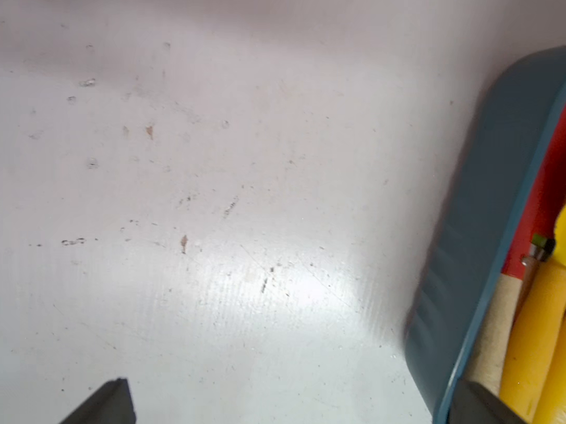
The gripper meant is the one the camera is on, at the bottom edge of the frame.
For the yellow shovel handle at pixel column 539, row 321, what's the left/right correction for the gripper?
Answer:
Right by 14.3 centimetres
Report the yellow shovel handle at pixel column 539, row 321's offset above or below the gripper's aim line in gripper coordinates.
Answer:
Down by 5.8 centimetres
